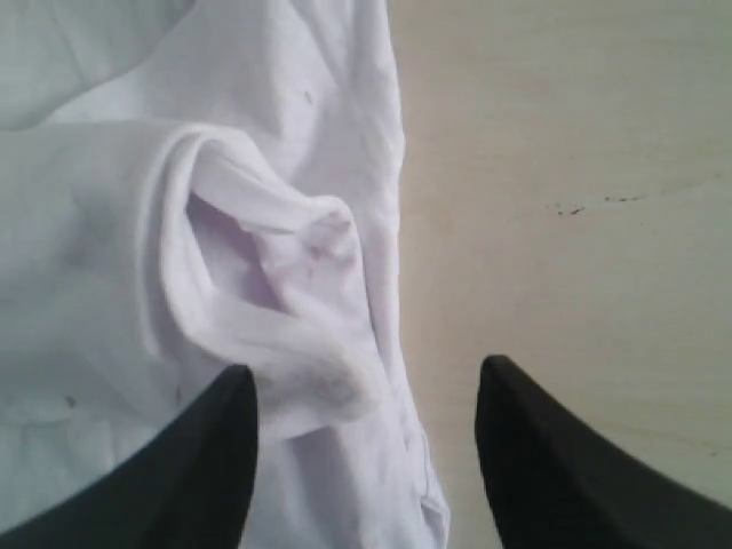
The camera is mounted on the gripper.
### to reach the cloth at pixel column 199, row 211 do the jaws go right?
No

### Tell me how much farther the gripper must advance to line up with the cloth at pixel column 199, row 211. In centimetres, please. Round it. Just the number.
7

